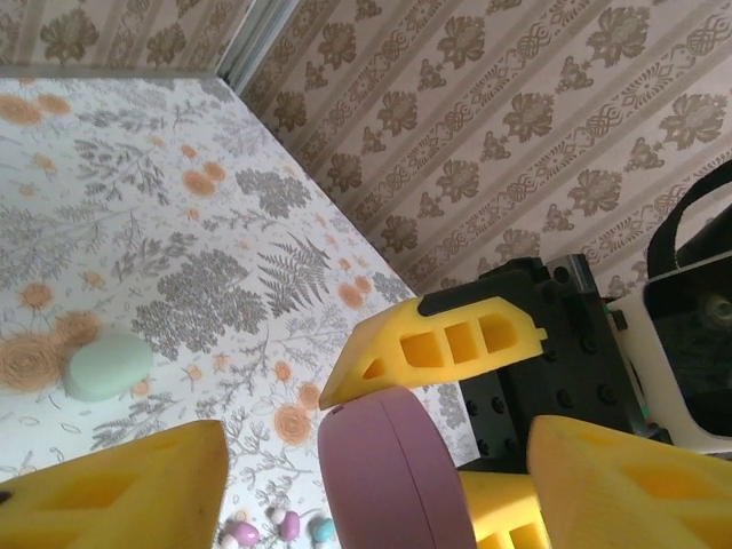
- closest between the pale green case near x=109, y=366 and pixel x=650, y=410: Pixel x=650, y=410
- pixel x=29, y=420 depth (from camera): 29.6 centimeters
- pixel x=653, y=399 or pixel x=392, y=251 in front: Pixel x=653, y=399
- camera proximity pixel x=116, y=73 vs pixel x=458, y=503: Pixel x=458, y=503
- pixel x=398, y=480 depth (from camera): 8.3 centimeters
